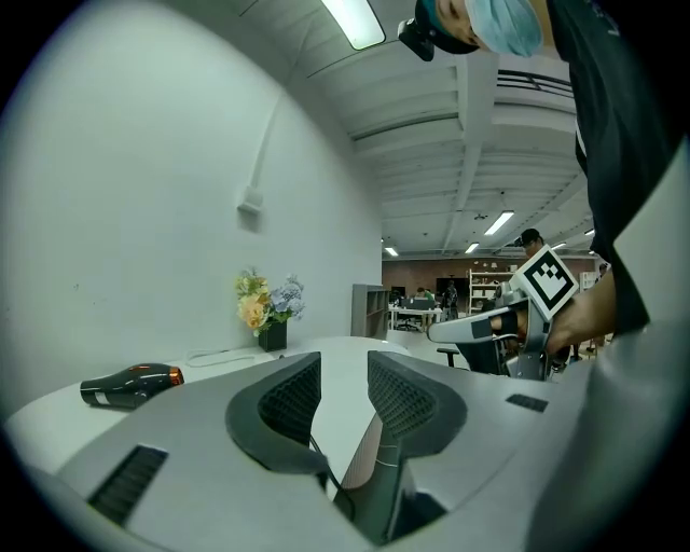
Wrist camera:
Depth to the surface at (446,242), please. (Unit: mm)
3951 millimetres

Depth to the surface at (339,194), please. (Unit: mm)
1291 millimetres

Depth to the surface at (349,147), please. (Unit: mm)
1522 millimetres

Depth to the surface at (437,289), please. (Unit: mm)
4320 millimetres

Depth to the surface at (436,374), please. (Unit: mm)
70 millimetres

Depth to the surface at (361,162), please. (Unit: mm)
1837 millimetres

